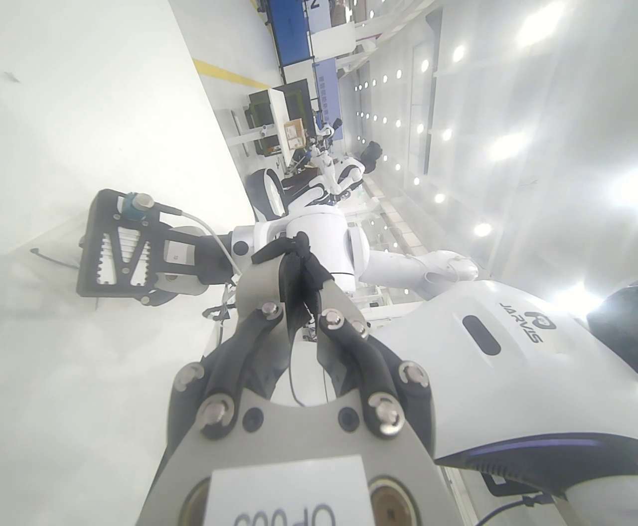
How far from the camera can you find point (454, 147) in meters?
4.452

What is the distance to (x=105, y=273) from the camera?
14.0 cm

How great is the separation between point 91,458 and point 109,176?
0.327m

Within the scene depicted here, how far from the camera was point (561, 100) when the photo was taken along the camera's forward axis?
2935 millimetres

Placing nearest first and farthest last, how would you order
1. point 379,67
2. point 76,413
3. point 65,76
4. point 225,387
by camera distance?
1. point 225,387
2. point 76,413
3. point 65,76
4. point 379,67

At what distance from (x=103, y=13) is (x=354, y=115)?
22.927ft

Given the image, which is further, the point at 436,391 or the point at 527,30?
the point at 527,30

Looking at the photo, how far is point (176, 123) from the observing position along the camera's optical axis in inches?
18.00

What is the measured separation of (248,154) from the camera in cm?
265.1

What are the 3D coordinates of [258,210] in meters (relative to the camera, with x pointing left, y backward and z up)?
(0.543, -2.487, 0.564)

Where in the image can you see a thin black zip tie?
(291, 377)

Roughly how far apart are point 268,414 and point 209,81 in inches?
108.73

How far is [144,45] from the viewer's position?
404 millimetres

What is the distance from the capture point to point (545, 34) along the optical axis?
9.613ft

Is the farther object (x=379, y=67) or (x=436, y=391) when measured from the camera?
(x=379, y=67)

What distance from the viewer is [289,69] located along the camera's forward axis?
4583 mm

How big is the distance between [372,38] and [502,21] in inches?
117.29

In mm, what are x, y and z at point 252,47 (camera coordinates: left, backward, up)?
(875, -3580, 3451)
